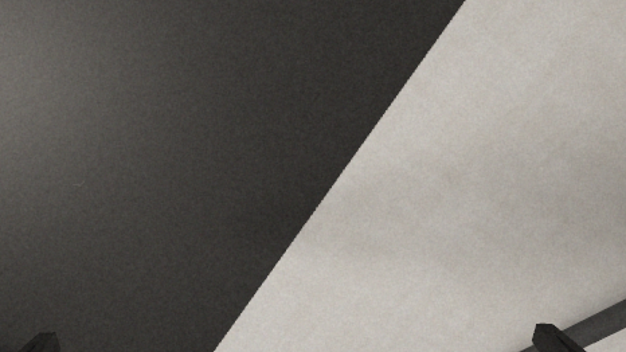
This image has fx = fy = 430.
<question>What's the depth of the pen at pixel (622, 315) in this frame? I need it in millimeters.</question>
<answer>It's roughly 156 mm from the lens.</answer>
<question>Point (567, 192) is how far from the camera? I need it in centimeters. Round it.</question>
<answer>The camera is 14 cm from point (567, 192).</answer>
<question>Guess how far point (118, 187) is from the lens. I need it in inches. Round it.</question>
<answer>That's 5 in.</answer>
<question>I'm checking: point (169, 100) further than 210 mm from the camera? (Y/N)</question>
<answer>N</answer>
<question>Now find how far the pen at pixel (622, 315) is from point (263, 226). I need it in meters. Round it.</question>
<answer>About 0.13 m.</answer>
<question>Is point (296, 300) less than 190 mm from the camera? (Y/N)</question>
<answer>Y</answer>
